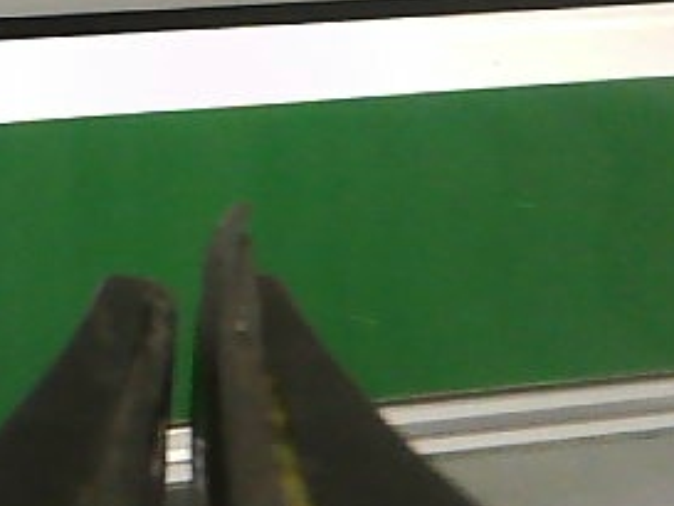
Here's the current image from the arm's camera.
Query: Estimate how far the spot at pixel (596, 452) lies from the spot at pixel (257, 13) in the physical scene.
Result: approx. 30.8 cm
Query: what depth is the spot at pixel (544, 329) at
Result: approx. 37.2 cm
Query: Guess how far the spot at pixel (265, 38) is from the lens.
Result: approx. 62.9 cm
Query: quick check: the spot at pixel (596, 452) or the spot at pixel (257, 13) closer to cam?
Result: the spot at pixel (596, 452)
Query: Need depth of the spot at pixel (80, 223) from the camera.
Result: approx. 39.1 cm
